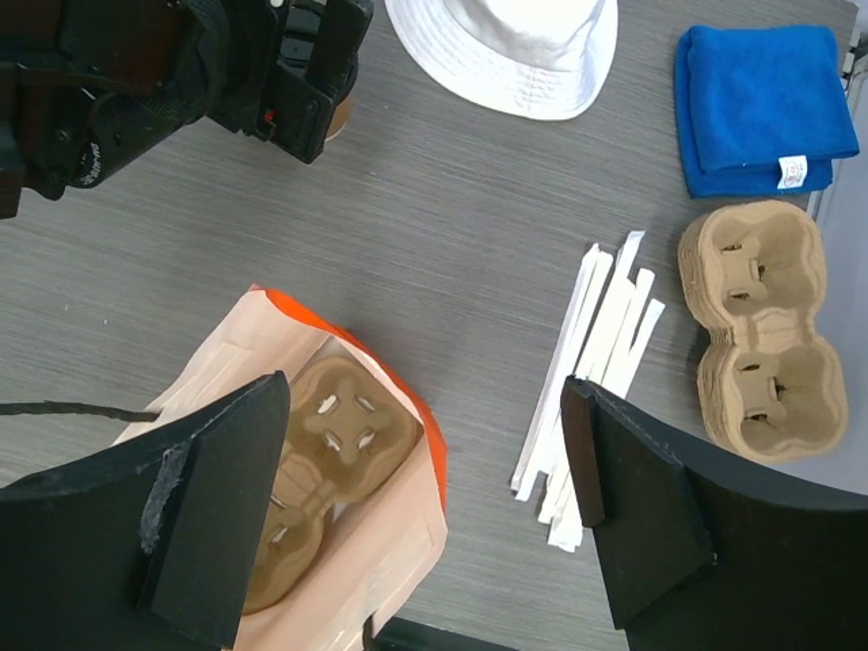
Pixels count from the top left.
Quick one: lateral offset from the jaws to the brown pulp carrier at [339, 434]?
For the fingers to line up with the brown pulp carrier at [339, 434], the hand should shift 8.2 cm left.
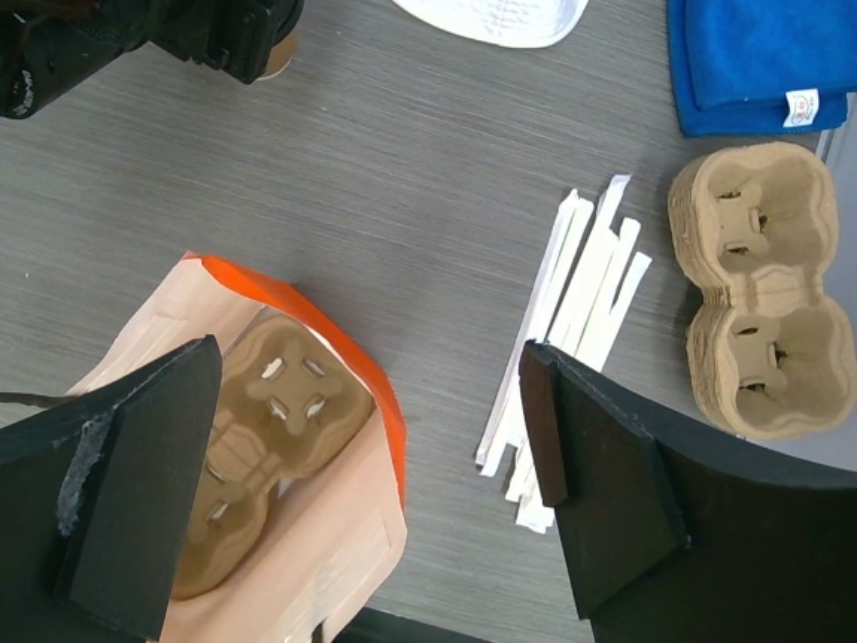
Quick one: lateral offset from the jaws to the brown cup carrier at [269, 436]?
For the fingers to line up with the brown cup carrier at [269, 436], the hand should shift 8.3 cm left.
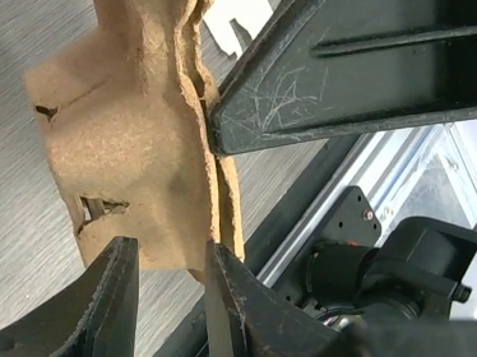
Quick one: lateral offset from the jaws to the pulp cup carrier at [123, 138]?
For the fingers to line up with the pulp cup carrier at [123, 138], the hand should shift 1.3 cm left.
